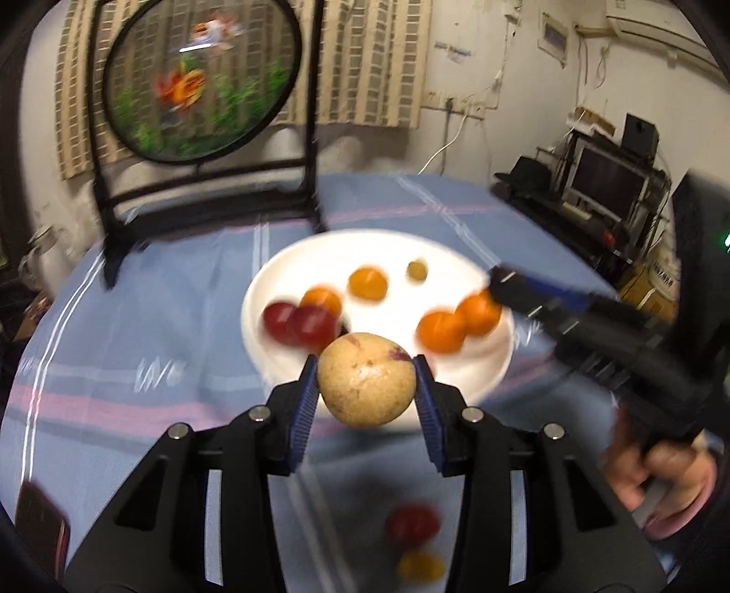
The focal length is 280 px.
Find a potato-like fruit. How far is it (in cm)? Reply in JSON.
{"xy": [366, 384], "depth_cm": 9.6}
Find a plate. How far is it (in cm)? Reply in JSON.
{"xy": [292, 278], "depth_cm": 29.3}
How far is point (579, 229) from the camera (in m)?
0.817
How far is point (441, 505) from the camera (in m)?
0.144
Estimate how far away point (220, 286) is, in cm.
29.2
